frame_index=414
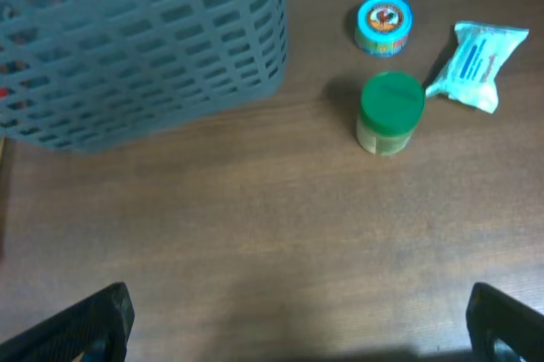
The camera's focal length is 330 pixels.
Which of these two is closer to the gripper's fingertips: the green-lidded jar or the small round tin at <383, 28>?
green-lidded jar

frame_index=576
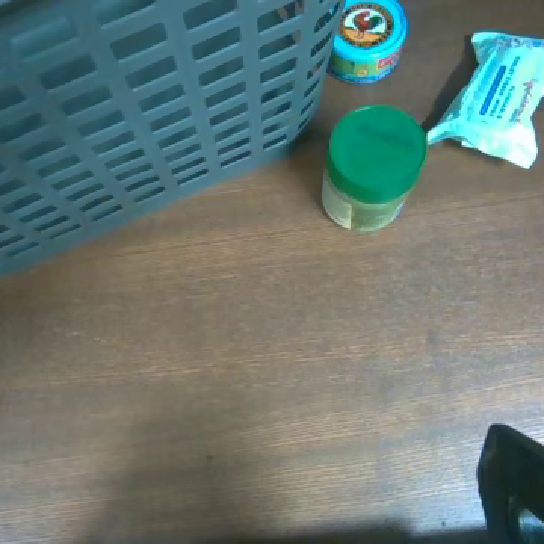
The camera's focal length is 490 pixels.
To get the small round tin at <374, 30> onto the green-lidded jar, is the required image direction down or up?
down

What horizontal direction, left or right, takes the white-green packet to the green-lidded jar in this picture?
left

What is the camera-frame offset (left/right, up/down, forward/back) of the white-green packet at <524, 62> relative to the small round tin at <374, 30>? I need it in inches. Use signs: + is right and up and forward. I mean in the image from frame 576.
(4.6, -1.5, -1.0)

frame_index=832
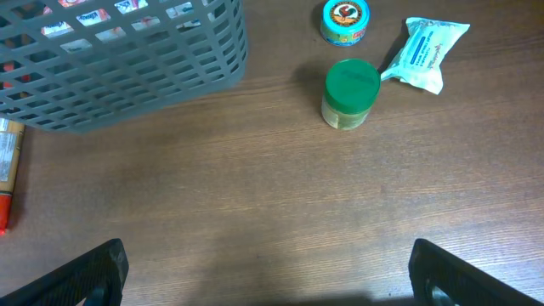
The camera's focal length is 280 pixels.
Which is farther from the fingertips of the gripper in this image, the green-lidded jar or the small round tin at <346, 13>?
small round tin

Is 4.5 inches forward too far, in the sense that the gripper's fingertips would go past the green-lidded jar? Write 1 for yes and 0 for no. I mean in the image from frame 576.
0

